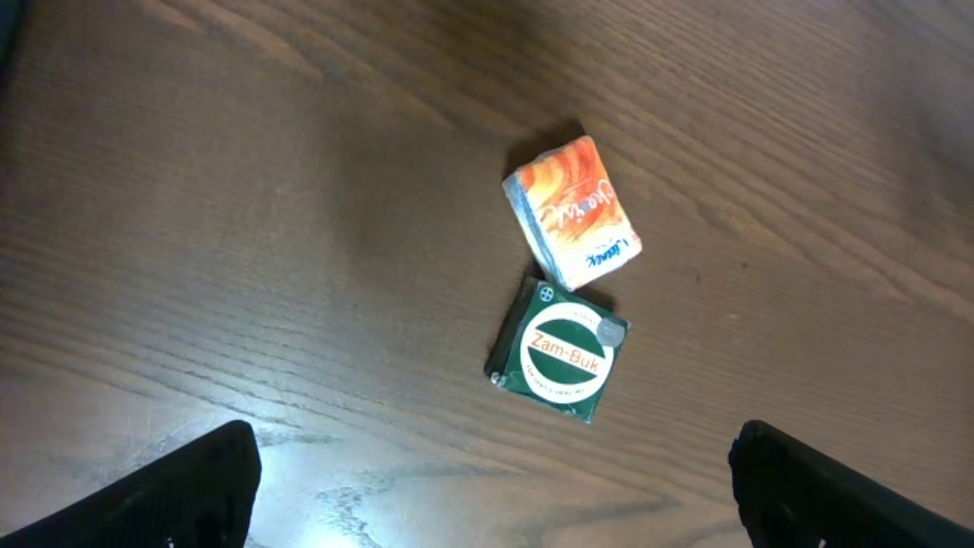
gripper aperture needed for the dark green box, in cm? About 6.6 centimetres
